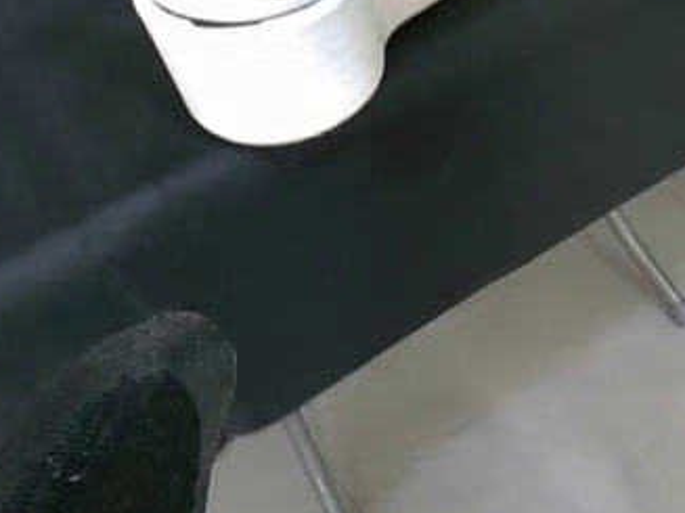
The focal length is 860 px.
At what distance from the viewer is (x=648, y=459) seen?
90.1cm

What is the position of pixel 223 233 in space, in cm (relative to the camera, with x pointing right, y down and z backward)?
(-4.0, -0.8, -29.5)

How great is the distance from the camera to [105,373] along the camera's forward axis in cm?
8.4

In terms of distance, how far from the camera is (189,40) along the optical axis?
9.81 inches

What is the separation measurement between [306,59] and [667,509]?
0.781m

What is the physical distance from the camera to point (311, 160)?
11.56 inches

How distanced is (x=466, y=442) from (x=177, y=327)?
0.888 m

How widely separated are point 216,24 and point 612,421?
2.644ft

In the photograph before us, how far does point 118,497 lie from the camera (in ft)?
0.244

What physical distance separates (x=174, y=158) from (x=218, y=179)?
0.054 feet

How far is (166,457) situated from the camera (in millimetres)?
83

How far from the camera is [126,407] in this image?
80 millimetres

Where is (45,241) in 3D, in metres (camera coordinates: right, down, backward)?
(-0.093, -0.005, -0.282)

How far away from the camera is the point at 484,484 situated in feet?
3.011

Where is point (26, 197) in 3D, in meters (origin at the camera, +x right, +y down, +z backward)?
(-0.103, -0.019, -0.292)

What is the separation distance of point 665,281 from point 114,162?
83.7 cm

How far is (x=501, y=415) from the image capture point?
0.961 meters
